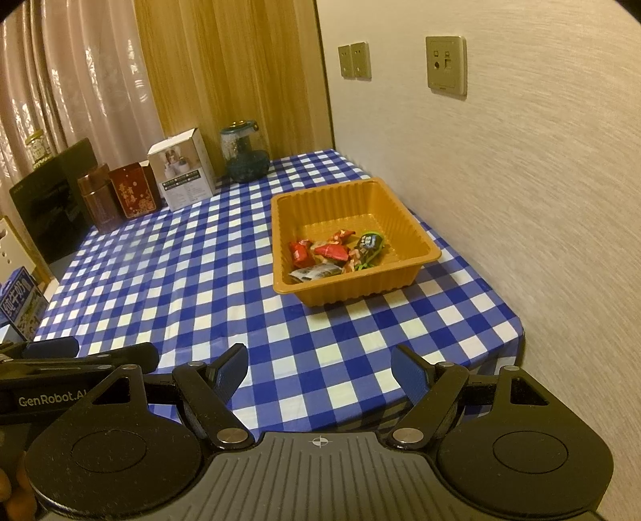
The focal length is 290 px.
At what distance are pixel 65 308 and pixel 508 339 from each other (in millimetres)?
829

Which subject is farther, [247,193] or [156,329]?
[247,193]

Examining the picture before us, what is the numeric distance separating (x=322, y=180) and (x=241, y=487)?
754mm

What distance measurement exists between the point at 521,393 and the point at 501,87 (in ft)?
1.121

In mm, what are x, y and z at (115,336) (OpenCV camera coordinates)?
(-350, 101, 422)

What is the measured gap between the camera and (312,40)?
0.681 m

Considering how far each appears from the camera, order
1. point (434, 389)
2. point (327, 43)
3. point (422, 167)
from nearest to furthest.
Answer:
point (434, 389)
point (422, 167)
point (327, 43)

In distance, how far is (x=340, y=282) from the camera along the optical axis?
1.217 ft

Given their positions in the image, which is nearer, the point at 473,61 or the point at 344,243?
the point at 473,61

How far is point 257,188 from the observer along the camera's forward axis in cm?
76.1

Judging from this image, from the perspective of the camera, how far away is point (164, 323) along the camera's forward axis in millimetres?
434

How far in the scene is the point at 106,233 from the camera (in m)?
0.735

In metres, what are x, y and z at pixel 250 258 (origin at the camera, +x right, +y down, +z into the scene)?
(-0.123, -0.033, 0.526)

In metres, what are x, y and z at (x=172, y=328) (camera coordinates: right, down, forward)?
(-0.228, 0.080, 0.421)

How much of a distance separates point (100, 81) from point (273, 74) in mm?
1249

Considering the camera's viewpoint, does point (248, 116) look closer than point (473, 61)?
No

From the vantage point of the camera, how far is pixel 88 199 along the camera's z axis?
0.660 meters

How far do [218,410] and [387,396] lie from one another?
26.8cm

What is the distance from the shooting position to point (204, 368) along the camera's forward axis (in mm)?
94

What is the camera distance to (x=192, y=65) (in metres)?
0.633

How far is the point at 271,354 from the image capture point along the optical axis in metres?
0.363

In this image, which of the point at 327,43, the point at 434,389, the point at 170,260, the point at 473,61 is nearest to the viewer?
the point at 434,389

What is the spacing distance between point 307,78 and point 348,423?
0.887 meters
